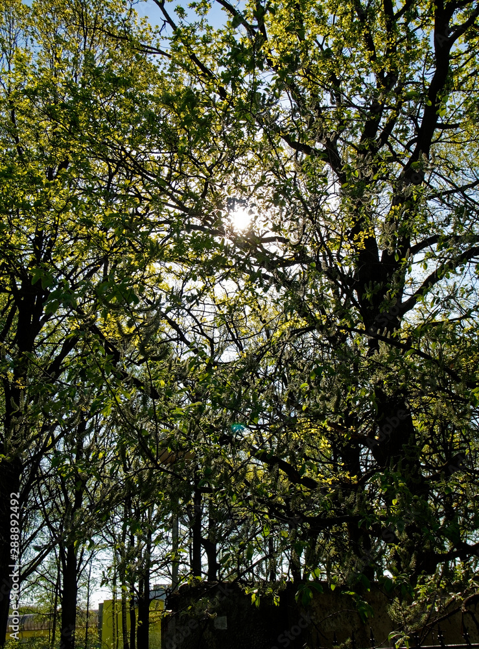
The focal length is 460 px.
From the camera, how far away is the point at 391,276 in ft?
15.8

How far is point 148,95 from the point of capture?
600 cm

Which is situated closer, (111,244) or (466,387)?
(466,387)

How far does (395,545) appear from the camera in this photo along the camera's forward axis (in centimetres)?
349

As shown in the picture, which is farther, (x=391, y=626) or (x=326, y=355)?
(x=391, y=626)

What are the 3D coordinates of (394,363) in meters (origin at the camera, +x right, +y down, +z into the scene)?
(1.21, 0.30, 3.56)

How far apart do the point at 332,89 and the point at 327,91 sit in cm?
79

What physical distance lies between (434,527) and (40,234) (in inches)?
310

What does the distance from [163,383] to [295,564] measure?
1.96 metres

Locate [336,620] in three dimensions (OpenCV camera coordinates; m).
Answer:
(1.11, 3.38, 5.23)

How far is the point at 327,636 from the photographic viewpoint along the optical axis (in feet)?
17.0

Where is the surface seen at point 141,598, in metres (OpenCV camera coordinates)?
(-1.68, 4.70, 7.86)

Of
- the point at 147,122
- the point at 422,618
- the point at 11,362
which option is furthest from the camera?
the point at 147,122

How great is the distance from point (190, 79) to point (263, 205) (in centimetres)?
339

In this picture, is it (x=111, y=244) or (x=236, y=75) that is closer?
(x=236, y=75)

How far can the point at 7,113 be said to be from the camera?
30.9 feet

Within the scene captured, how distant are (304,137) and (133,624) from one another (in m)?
9.57

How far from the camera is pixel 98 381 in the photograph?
10.5ft

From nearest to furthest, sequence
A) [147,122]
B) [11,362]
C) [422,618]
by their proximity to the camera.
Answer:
[422,618] < [11,362] < [147,122]

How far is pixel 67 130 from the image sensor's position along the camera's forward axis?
5.93 metres

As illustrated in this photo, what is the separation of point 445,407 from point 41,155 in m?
6.69

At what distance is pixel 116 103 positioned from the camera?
6.19m

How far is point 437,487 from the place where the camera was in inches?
147
